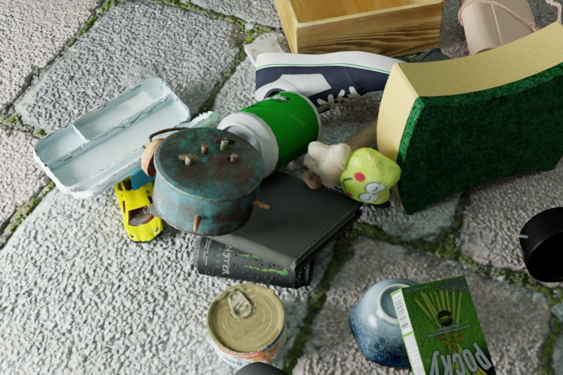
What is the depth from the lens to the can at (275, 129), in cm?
88.6
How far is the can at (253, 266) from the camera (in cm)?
81.1
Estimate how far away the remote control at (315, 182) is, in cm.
89.5
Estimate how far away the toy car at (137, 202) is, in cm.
87.5
